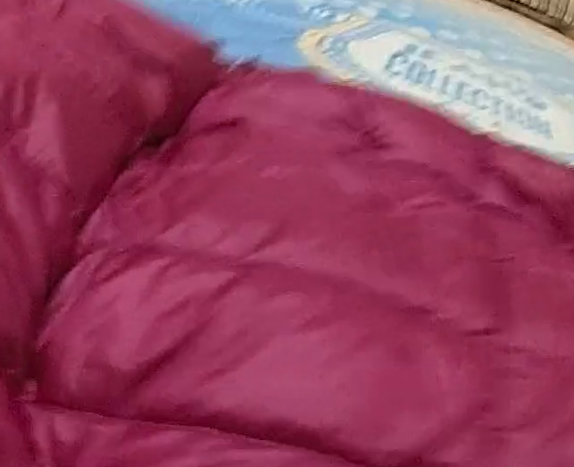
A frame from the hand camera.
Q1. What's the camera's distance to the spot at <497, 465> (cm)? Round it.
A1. 11 cm.

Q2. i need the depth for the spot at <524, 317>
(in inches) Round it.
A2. 6 in.

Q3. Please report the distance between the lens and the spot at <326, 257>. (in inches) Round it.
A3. 6 in.

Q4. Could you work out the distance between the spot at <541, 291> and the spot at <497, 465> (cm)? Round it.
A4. 7 cm.

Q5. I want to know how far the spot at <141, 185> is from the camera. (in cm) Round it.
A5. 17 cm.

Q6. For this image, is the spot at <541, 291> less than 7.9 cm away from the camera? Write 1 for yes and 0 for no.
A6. 0

